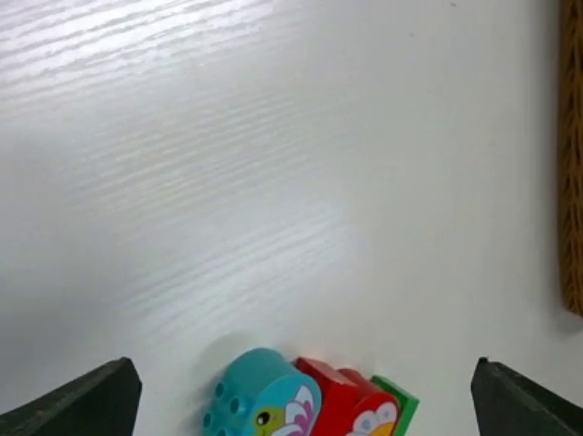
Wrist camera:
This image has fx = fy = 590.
> Which way does the green block at (408, 403) slide in the picture if it's pulled toward the small teal block at (259, 418), right or left? Return JSON.
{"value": "left"}
> Is the small teal block at (259, 418)'s pixel column index in the image higher than the green block at (408, 403)'s? Return JSON.
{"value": "no"}
